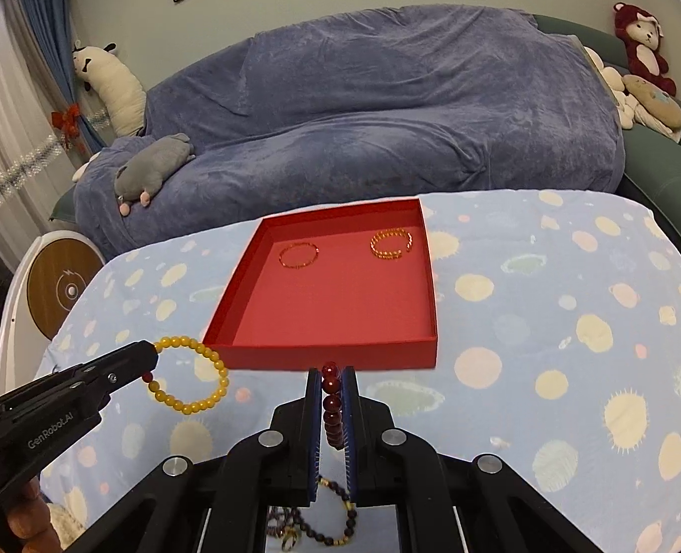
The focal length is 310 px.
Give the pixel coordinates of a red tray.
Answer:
(330, 355)

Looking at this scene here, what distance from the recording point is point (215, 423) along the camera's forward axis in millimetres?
280

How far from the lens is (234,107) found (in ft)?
4.093

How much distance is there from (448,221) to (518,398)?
0.284m

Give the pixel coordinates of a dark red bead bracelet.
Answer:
(333, 400)

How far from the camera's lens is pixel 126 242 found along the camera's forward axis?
1.070 m

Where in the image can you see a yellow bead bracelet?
(211,362)

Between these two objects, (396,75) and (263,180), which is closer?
(263,180)

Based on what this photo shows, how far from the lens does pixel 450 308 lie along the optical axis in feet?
1.069

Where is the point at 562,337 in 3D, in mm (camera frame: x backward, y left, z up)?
(-260, -234, -59)

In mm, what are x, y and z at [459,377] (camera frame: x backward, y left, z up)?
(-265, -113, -93)

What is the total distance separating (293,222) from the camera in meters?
0.468

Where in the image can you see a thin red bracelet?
(299,256)

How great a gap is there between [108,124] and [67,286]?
121.3cm

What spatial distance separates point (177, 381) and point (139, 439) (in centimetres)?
9.3

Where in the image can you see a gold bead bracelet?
(391, 245)

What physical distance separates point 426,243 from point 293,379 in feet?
0.694

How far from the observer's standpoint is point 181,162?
1.197 m

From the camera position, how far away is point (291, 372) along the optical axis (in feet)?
1.021

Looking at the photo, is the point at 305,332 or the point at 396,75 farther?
the point at 396,75

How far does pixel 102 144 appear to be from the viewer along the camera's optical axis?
1288 millimetres
